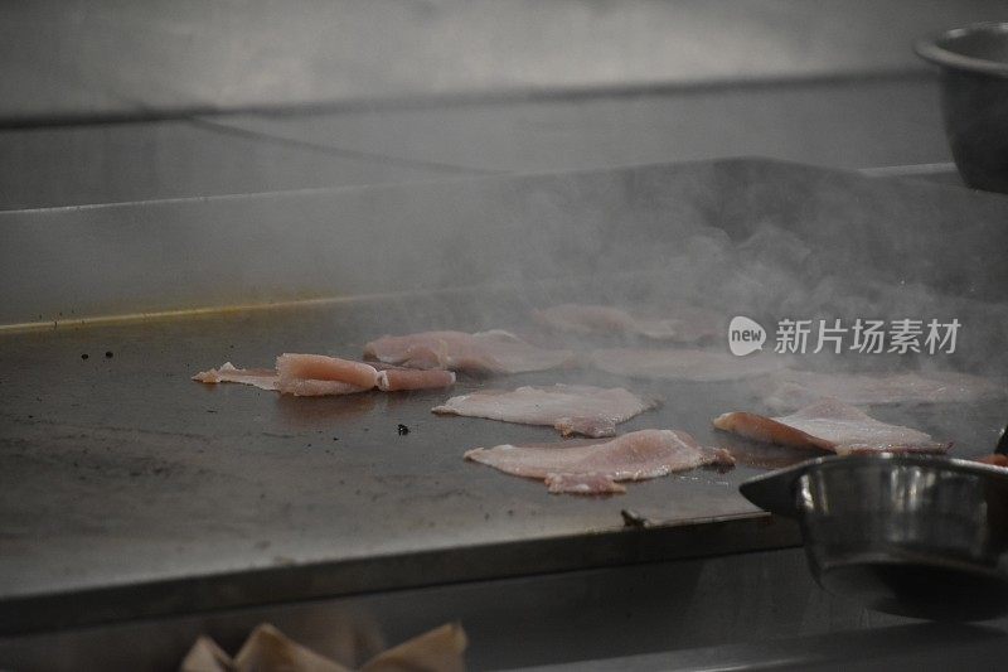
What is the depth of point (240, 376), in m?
5.043
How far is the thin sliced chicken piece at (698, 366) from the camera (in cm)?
539.5
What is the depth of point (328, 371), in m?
4.965
